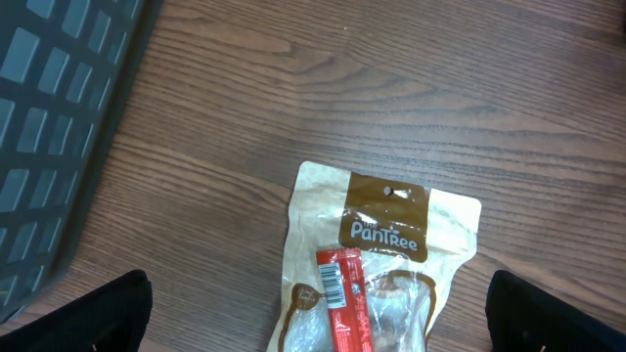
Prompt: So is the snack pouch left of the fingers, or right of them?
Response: right

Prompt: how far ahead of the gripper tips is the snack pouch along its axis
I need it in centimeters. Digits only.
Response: 14.3

